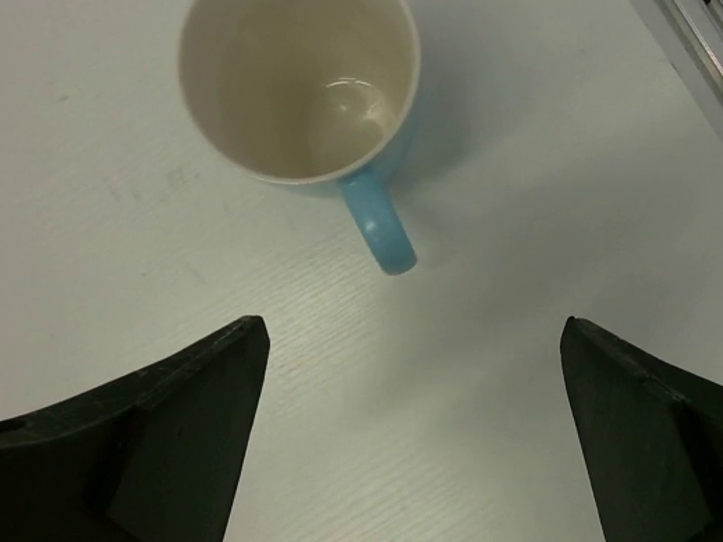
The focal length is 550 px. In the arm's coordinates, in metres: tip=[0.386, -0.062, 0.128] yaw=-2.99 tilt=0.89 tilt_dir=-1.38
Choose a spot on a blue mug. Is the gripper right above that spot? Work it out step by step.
Blue mug: pixel (300, 59)
Going straight down, the gripper lands at: (427, 302)
Offset right in the picture: about -0.052 m
Offset up in the picture: about 0.108 m
Picture right, in the arm's axes = (cos(yaw), sin(yaw)) = (cos(-2.99), sin(-2.99)) = (-0.989, -0.151)
Picture up, in the arm's axes = (-sin(yaw), cos(yaw)) = (0.151, -0.989)
Move = offset right * picture right + offset up * picture up = -0.052 * (-0.989, -0.151) + 0.108 * (0.151, -0.989) = (0.068, -0.099) m
Target = tip + move = (0.386, -0.062) + (0.068, -0.099) = (0.454, -0.161) m
Length of the move = sqrt(0.068^2 + (-0.099)^2) = 0.120 m
Lined up (within 0.02 m)? 0.120 >= 0.02, so no
